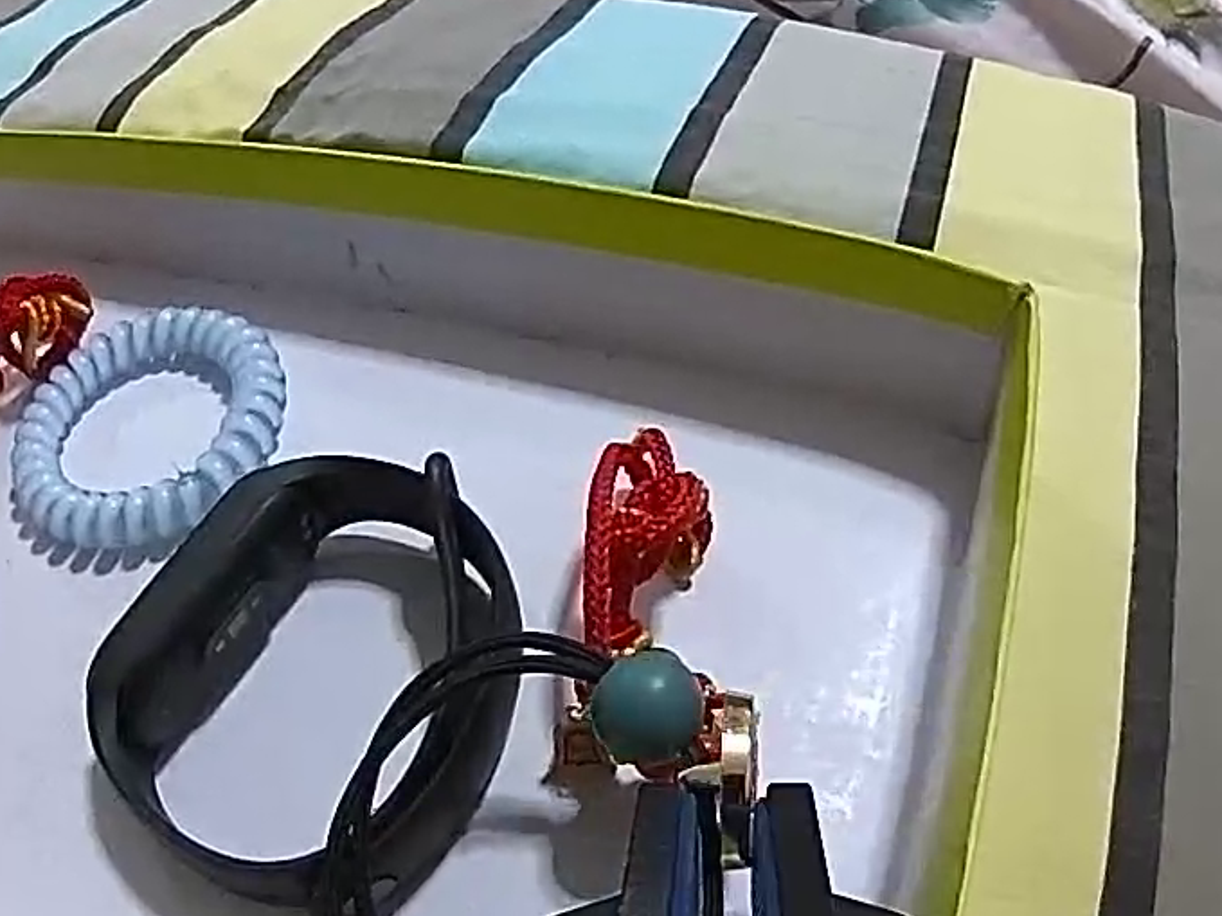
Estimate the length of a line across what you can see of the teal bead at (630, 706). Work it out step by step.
True size: about 1.3 cm
Edge pixels: (589, 706), (702, 706)
Apparent size = 702 - 589 = 113 px
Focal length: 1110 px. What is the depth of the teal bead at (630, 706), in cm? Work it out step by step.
Distance = focal length * true size / apparent size = 1110 * 1.3 / 113 = 12.8 cm
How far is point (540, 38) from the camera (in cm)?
26.0
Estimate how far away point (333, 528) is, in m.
0.156
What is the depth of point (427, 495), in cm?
15.1
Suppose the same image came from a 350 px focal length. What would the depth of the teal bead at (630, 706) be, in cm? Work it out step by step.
Distance = focal length * true size / apparent size = 350 * 1.3 / 113 = 4.0 cm
